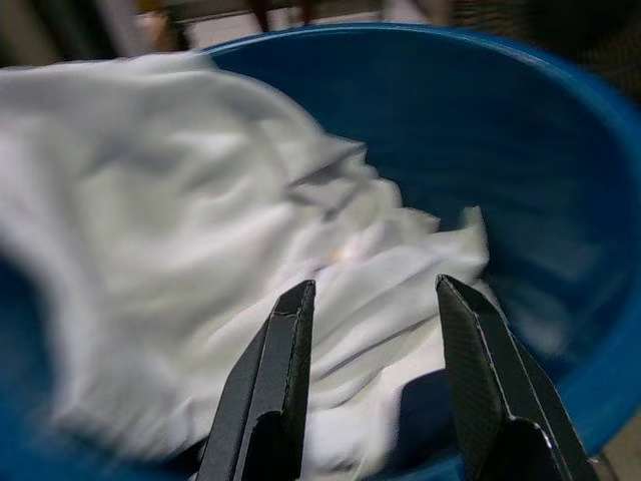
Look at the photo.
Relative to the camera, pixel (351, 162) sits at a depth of 32.7 cm.
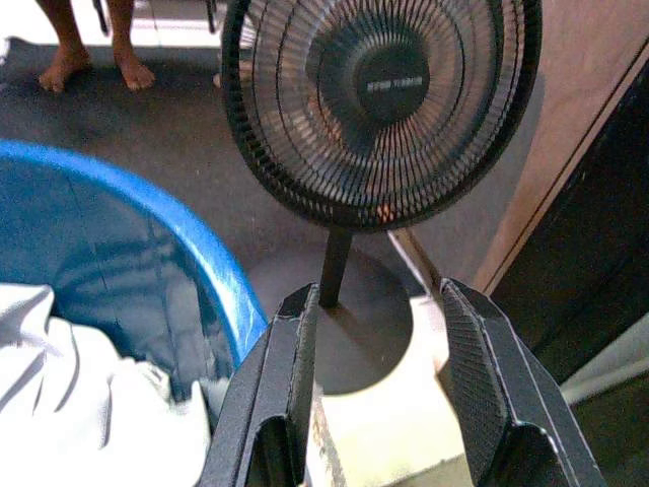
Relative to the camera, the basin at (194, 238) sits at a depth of 18.5 cm.
